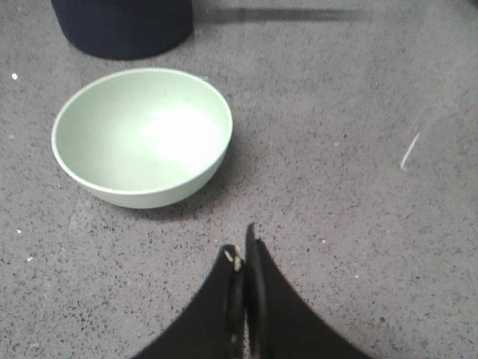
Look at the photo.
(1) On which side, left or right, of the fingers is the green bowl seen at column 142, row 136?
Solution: left
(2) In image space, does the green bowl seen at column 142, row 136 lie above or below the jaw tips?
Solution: above
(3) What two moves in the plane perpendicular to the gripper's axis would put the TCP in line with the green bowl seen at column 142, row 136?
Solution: left: 94 mm, down: 21 mm
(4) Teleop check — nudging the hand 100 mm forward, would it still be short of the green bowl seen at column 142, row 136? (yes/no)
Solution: yes
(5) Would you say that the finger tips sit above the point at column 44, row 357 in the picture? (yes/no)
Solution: yes
